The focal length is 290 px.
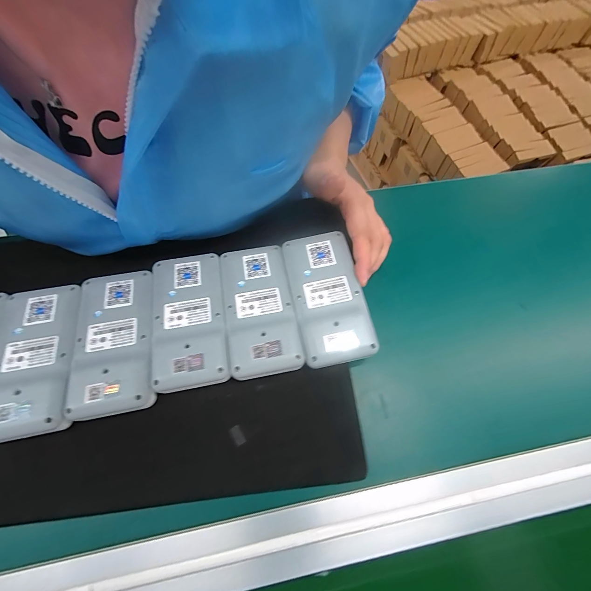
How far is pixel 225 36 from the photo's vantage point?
14.8 centimetres

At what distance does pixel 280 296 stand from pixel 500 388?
40.9 centimetres

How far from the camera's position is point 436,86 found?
2.983ft

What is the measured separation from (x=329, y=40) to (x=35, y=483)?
368 mm

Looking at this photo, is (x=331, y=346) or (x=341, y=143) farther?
(x=341, y=143)

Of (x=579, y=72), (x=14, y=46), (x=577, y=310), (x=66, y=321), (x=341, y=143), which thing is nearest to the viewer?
(x=14, y=46)

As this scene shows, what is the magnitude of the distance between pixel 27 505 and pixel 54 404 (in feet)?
0.234

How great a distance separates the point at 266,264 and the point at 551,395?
0.429 meters

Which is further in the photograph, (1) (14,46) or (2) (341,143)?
(2) (341,143)

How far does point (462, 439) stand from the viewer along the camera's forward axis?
0.460 m

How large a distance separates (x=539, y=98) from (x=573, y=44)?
0.252 meters

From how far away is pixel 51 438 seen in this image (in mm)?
222

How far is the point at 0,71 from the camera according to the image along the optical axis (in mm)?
155

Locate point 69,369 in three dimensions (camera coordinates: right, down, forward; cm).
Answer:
(-18.0, 5.9, 22.8)

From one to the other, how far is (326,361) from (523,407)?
370 millimetres

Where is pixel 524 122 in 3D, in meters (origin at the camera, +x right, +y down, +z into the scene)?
(0.689, -0.521, 0.865)

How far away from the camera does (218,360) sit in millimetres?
232

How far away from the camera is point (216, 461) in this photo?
220 mm

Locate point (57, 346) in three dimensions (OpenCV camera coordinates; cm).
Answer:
(-19.5, 4.1, 23.5)

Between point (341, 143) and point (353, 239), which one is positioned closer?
point (353, 239)

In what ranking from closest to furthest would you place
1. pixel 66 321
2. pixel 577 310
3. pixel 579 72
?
pixel 66 321, pixel 577 310, pixel 579 72

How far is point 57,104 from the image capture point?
16.8cm

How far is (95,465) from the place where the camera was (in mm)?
218
